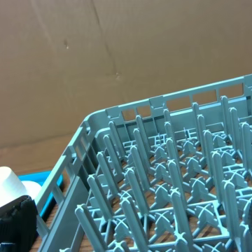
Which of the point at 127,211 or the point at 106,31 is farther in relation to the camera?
the point at 106,31

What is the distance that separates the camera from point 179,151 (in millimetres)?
455

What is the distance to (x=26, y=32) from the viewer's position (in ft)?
1.939

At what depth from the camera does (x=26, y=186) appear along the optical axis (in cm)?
44.7

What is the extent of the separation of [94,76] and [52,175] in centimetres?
36.1

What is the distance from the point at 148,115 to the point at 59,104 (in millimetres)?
294

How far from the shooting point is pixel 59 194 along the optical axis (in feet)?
1.049

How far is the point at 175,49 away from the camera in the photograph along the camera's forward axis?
1.797 feet

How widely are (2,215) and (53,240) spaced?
0.750ft

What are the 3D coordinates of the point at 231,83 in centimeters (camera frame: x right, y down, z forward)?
(20.0, -8.2, 41.6)

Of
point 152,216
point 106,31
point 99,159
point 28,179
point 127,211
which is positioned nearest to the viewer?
point 127,211

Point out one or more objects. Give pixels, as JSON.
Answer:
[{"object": "grey rack", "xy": [214, 161]}]

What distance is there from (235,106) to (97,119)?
10.94 inches

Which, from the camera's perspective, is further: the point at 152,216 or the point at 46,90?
the point at 46,90

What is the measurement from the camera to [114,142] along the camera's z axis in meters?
0.492

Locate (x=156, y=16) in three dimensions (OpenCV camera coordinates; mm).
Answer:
(71, -255, 522)

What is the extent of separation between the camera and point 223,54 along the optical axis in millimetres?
532

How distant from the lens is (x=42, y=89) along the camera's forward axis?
65.7cm
